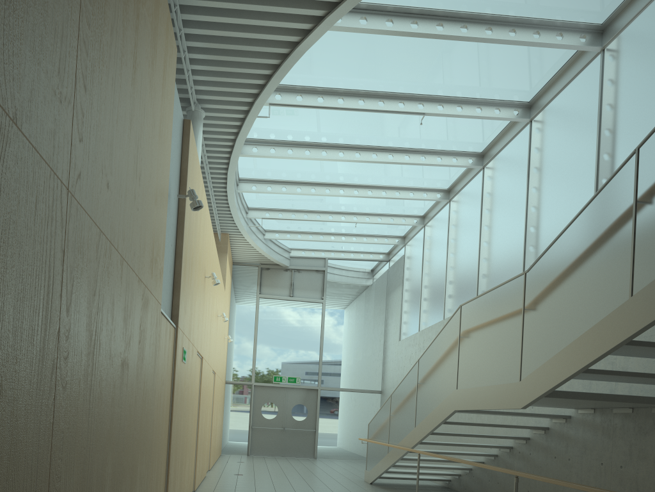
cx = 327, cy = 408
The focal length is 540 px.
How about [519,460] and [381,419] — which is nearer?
[519,460]

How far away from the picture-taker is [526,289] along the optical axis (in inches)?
193

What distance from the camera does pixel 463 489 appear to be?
9948 mm

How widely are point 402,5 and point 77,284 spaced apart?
587 centimetres

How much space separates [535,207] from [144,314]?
21.4 feet

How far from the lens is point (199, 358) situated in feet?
26.5

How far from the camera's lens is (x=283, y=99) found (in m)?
7.75

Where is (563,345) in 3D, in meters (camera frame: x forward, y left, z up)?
(4.28, -1.86, 0.50)

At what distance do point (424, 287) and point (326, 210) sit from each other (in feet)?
9.70

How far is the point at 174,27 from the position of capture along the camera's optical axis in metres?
5.71

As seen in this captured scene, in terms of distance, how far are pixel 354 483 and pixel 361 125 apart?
20.5 ft

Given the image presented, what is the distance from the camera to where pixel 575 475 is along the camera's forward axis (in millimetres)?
6599

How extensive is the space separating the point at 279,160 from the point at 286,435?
8198 mm

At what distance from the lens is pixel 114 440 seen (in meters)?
3.06

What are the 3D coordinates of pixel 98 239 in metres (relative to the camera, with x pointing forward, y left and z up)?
(2.54, 1.07, 0.79)

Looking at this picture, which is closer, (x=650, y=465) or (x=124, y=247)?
(x=124, y=247)

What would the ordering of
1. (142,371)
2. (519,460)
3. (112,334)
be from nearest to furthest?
(112,334) → (142,371) → (519,460)

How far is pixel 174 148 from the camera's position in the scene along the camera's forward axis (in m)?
4.95

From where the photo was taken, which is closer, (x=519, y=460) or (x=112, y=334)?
(x=112, y=334)

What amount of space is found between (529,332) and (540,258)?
2.08 feet

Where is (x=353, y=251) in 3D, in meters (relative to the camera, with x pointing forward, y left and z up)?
(16.49, -0.79, 4.77)

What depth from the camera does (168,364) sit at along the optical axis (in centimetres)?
508

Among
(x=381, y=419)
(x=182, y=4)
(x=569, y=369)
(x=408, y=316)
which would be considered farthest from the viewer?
(x=408, y=316)
